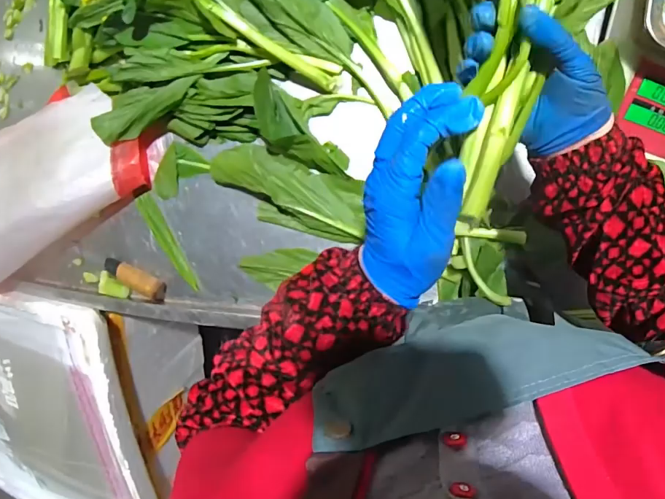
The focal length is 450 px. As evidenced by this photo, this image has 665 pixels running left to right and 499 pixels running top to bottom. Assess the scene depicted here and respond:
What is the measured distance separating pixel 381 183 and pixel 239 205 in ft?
0.82

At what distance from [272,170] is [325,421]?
0.27 meters

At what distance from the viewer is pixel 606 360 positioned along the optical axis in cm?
20.4

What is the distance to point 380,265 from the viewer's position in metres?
0.29

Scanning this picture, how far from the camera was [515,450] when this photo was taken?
193 millimetres

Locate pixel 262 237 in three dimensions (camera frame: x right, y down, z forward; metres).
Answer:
(-0.078, -0.012, 0.487)

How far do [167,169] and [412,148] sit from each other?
331 mm

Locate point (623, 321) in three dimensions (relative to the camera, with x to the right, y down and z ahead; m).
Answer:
(0.224, 0.063, 0.297)

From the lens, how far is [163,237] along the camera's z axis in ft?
1.66

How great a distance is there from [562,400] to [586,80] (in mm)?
193

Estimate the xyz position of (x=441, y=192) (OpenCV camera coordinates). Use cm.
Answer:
(6.3, -3.3, 25.2)

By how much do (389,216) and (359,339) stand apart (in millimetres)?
94

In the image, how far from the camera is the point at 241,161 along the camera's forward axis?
43.8cm

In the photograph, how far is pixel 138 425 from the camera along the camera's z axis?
586 millimetres

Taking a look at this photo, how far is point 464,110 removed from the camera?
25.9cm

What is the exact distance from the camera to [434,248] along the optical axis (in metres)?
0.27

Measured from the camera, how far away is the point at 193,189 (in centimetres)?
49.2
